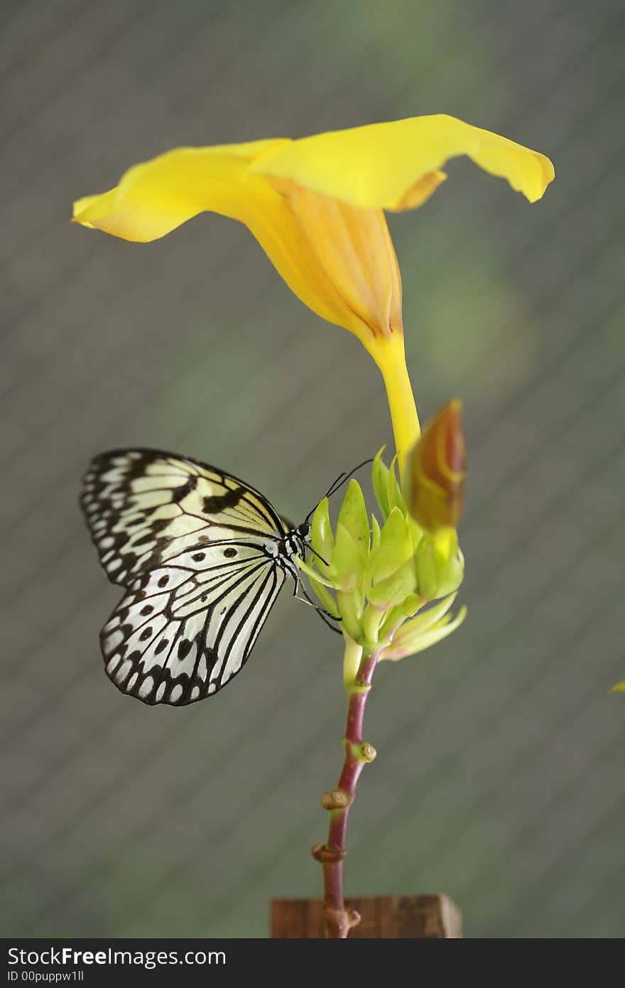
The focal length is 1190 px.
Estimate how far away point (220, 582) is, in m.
0.363
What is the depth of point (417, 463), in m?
0.244
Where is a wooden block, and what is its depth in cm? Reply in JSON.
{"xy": [372, 918], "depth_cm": 35.2}
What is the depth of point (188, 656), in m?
0.342
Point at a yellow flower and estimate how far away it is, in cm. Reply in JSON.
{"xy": [323, 213], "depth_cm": 29.4}
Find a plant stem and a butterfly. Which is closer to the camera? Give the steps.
Plant stem: pixel (346, 798), depth ~ 27.7 cm
Butterfly: pixel (186, 570), depth ~ 34.8 cm
Comparison: 27.7 < 34.8
Closer to the camera: plant stem
